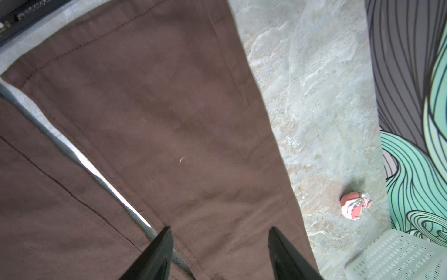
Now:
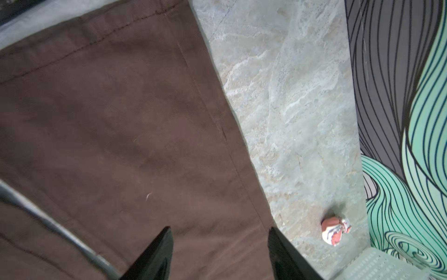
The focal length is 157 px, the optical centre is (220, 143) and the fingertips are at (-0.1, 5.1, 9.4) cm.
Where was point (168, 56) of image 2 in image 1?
[200, 27]
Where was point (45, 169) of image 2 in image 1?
[99, 129]
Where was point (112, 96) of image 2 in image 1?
[153, 64]
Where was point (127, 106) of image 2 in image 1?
[165, 73]
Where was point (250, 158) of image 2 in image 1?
[271, 128]
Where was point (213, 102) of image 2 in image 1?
[238, 71]
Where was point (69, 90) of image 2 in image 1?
[120, 58]
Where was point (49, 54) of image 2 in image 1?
[106, 25]
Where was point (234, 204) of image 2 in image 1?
[257, 173]
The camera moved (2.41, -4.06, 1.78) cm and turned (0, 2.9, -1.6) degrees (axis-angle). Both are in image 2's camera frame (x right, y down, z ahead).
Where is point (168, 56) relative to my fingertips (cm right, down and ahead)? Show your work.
In image 1: (200, 27)
Lens distortion: small, but non-square pixels can throw off triangulation
Depth ≈ 15.7 cm
Right of the camera ≈ -5.2 cm
Down from the camera ≈ -8.2 cm
From the fingertips = (right, down, depth) - fingertips = (-5.2, -8.2, 15.7) - (-0.1, 5.1, 9.4) = (-5.1, -13.3, 6.3) cm
Is that point where the fingertips would close? no
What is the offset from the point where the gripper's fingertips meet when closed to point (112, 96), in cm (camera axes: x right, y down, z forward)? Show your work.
In image 1: (153, 64)
Lens distortion: small, but non-square pixels can throw off triangulation
Depth ≈ 15.0 cm
Right of the camera ≈ -10.3 cm
Down from the camera ≈ -4.2 cm
From the fingertips = (right, down, depth) - fingertips = (-10.3, -4.2, 15.0) - (-0.1, 5.1, 9.4) = (-10.2, -9.3, 5.6) cm
Is that point where the fingertips would close? no
